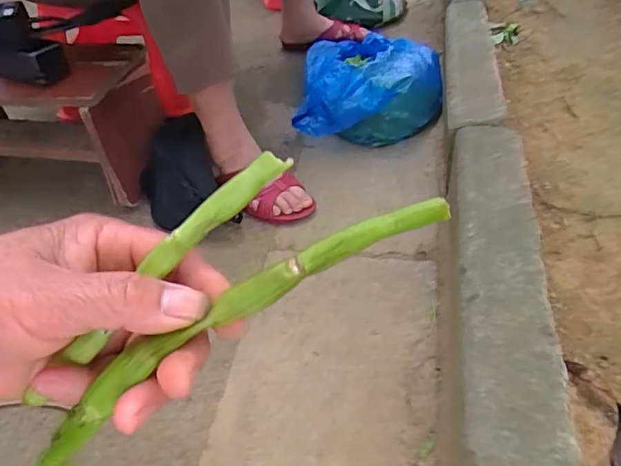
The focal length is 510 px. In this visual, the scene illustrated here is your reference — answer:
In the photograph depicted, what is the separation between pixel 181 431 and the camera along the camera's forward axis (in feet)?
1.903

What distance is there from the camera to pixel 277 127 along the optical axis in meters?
1.034

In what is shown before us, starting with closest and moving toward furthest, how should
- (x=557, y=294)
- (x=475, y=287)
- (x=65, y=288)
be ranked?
(x=65, y=288) < (x=475, y=287) < (x=557, y=294)

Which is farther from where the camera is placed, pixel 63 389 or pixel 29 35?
pixel 29 35

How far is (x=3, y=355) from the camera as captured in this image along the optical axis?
17.8cm

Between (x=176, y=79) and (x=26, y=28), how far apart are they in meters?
0.232

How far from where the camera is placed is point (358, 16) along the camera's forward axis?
1289 mm

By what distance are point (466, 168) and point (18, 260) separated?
0.607 m

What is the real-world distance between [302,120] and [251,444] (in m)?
0.607

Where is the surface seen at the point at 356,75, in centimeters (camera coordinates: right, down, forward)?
(8.4, -28.9, 93.7)

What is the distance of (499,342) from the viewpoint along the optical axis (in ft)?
1.603

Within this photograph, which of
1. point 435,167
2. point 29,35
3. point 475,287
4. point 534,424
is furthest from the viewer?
point 435,167

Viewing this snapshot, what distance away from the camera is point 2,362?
7.15 inches

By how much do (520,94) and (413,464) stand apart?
2.420 ft

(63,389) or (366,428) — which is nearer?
(63,389)

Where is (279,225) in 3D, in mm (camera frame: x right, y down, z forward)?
(-50, -12, 830)

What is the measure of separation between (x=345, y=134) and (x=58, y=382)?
2.716 ft

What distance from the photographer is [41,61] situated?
0.765 metres

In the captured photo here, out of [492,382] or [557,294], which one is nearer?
[492,382]

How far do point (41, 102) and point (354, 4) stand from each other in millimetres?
818

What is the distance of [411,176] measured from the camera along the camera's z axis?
884 mm

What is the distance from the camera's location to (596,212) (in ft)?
2.459

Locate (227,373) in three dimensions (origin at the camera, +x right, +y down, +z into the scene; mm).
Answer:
(-103, 175, 635)
